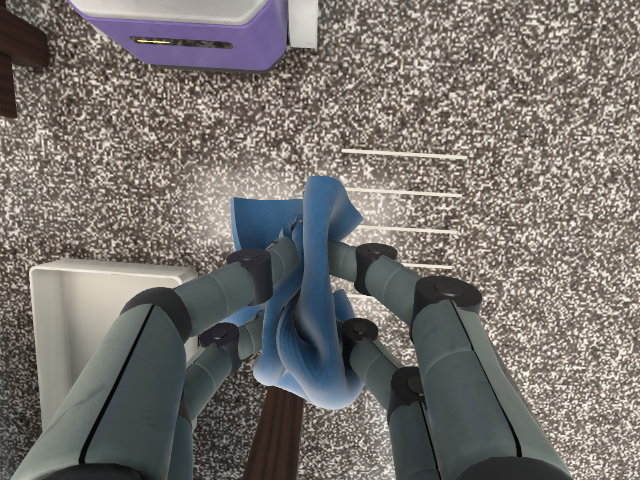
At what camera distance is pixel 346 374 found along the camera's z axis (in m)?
0.12

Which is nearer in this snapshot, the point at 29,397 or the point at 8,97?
the point at 8,97

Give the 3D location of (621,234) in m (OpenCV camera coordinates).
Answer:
(0.770, -0.014, 0.721)

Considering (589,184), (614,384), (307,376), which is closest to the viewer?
(307,376)

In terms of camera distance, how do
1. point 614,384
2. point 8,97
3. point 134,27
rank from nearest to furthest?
point 134,27, point 8,97, point 614,384

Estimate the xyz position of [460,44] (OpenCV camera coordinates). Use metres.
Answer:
(0.327, -0.455, 0.658)

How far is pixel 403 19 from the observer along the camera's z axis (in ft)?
2.13

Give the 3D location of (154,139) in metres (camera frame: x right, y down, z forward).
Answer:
(-0.408, -0.248, 0.696)

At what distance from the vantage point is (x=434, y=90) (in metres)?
0.67

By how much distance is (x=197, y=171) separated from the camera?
70.7 cm

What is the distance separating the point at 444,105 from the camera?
0.68 metres

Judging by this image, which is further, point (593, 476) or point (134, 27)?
point (593, 476)

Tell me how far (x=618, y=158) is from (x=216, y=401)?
4.023ft

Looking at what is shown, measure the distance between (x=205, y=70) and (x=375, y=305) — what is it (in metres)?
0.69

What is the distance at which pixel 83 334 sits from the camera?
2.518ft

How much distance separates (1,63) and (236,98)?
0.48m

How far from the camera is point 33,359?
0.79 m

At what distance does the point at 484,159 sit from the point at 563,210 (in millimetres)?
244

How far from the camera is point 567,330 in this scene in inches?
29.99

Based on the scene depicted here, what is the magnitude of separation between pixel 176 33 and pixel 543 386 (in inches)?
46.66

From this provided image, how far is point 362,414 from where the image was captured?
806mm

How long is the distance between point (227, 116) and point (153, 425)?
0.75 m

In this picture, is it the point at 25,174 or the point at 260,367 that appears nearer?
the point at 260,367
